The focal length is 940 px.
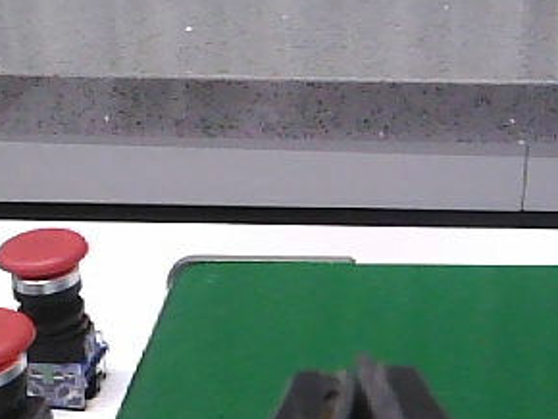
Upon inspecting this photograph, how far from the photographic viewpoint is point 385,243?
0.568 m

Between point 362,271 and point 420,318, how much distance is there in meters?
0.042

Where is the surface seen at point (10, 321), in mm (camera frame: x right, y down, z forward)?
(-99, 42, 360)

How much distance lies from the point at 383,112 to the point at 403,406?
0.460 m

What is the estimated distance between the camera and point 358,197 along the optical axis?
0.595 m

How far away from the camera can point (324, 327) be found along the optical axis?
14.15 inches

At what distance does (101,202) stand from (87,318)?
0.643 feet

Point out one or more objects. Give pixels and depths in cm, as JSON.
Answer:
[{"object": "green conveyor belt", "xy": [539, 383], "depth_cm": 32.1}]

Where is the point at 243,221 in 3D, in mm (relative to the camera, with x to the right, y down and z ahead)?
(-23, 8, 611)

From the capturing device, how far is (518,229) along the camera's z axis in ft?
1.919

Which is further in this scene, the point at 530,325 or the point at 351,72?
the point at 351,72

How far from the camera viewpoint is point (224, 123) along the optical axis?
573 mm

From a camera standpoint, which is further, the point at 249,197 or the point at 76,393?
the point at 249,197

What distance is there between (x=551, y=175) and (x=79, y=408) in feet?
1.025

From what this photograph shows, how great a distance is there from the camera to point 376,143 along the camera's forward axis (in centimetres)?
57.1

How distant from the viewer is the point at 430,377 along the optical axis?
32.7 cm

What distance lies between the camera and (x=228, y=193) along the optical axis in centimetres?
60.5

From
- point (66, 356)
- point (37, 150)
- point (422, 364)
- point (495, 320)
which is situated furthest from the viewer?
point (37, 150)
